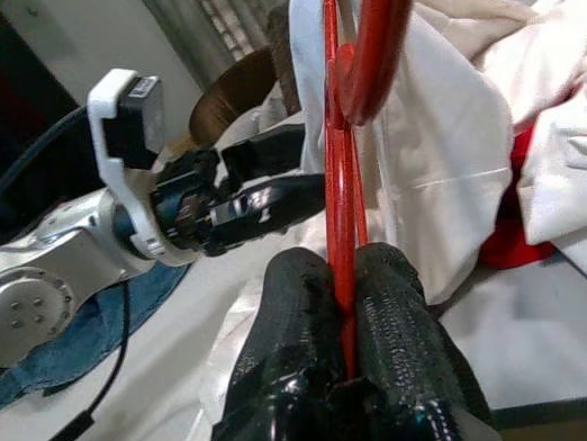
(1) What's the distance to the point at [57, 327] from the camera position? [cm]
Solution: 28.7
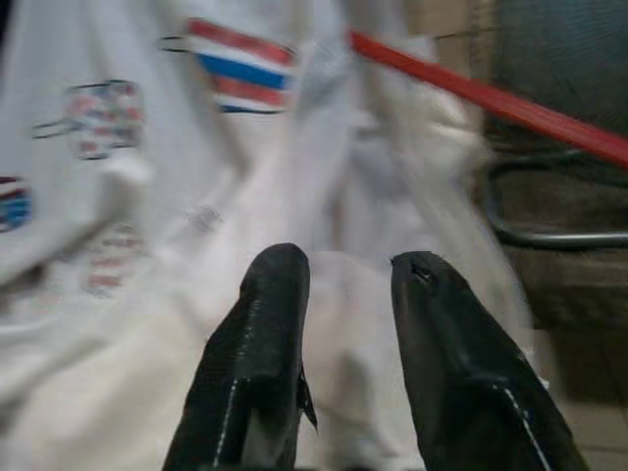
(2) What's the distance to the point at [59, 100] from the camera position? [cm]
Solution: 20.8
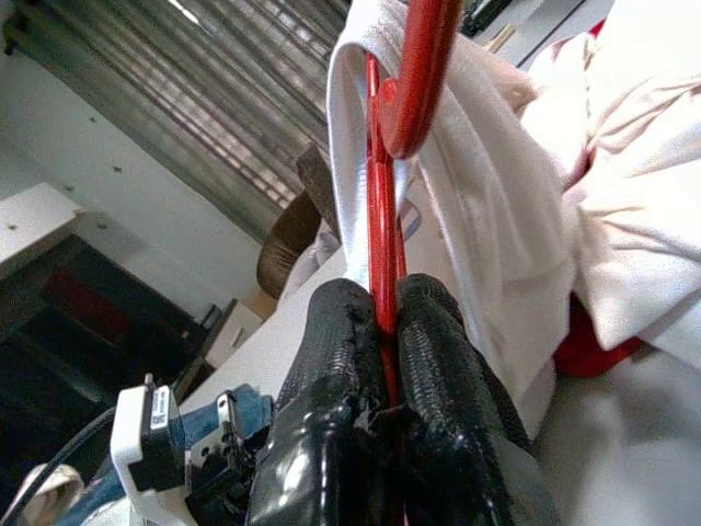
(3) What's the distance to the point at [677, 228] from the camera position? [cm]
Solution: 15.5
